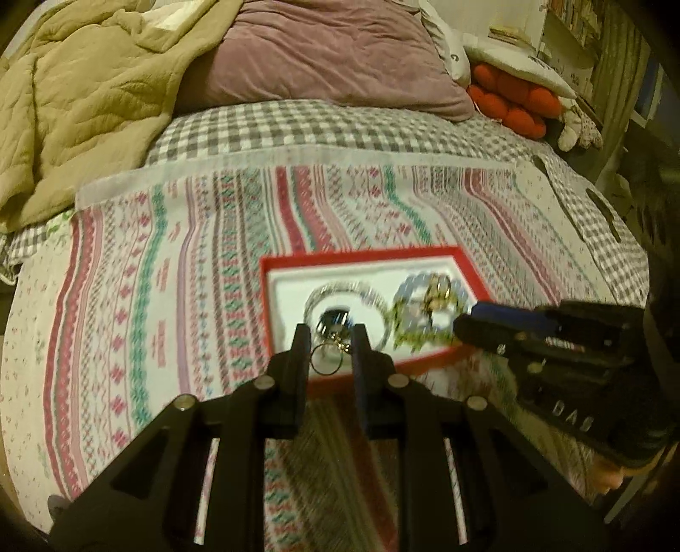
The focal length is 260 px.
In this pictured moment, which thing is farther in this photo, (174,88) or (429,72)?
(429,72)

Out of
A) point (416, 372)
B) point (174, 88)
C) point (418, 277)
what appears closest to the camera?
point (416, 372)

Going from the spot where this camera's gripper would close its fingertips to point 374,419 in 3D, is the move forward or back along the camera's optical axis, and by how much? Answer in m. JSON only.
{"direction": "back", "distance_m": 0.063}

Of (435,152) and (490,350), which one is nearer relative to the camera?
(490,350)

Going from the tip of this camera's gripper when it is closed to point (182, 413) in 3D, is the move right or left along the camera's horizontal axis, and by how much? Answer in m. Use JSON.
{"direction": "left", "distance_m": 0.042}

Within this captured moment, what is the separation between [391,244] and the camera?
0.281 metres

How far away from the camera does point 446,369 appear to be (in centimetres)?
20.0

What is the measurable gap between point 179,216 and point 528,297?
442mm

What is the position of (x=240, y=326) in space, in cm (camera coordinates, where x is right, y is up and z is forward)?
(-7.2, -4.8, 20.2)

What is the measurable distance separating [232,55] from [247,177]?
349mm

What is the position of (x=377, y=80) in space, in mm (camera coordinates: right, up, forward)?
(114, 447, 498)

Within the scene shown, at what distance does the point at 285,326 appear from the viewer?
173 mm

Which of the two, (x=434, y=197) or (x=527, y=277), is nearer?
(x=527, y=277)

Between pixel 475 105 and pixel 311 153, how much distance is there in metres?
0.805

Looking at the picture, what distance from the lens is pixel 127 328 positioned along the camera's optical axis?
6.95 inches

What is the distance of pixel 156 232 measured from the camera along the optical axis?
0.262 m

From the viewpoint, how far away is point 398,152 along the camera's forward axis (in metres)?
0.370

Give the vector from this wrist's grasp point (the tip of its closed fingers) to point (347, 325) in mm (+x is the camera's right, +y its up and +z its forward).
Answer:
(12, -1, 33)

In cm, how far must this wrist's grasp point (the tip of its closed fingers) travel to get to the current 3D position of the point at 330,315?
3.5

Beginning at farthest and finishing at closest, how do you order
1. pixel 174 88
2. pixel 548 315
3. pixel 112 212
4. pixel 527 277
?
pixel 174 88 > pixel 527 277 > pixel 112 212 > pixel 548 315

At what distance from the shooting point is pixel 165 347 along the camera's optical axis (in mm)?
175

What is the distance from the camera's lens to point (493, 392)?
184 millimetres

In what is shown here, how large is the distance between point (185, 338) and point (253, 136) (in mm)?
281

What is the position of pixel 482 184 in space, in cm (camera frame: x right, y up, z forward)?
(27.8, 15.2, 40.0)

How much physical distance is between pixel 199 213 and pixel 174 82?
0.295 meters

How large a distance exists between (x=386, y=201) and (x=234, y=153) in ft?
0.689

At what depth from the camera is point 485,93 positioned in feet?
2.187
